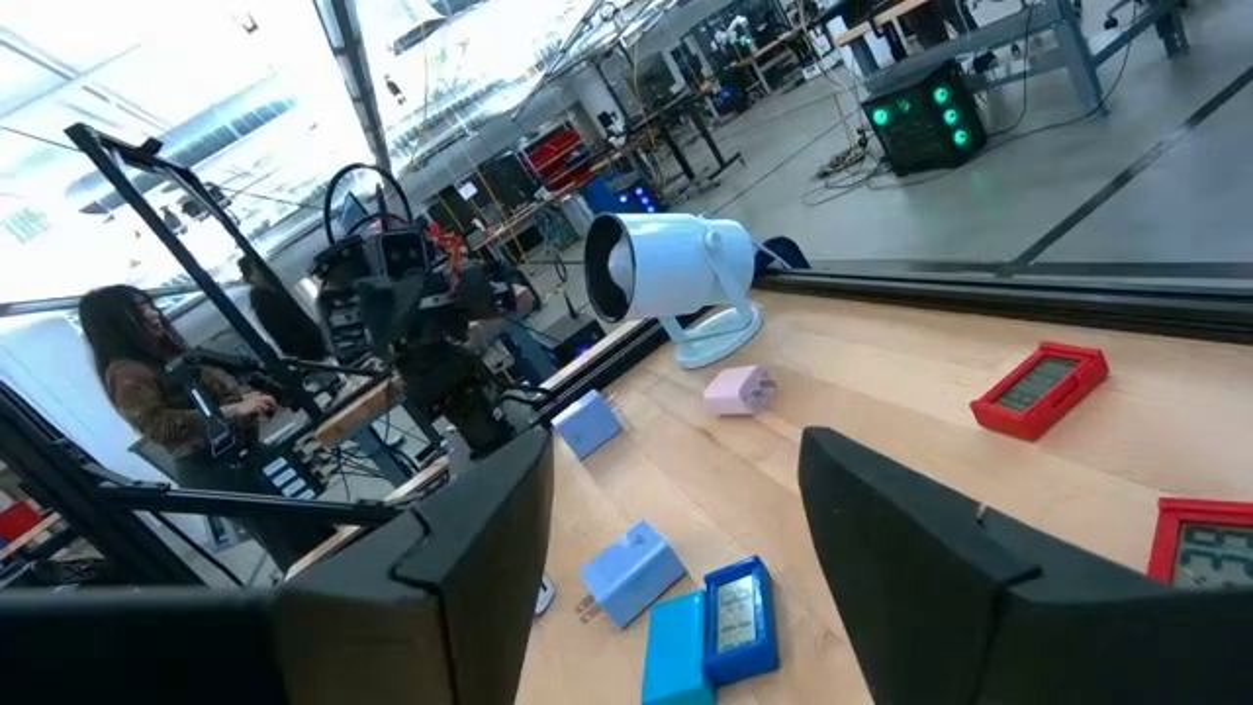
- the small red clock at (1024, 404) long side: 0.066 m
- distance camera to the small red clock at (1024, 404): 0.337 m
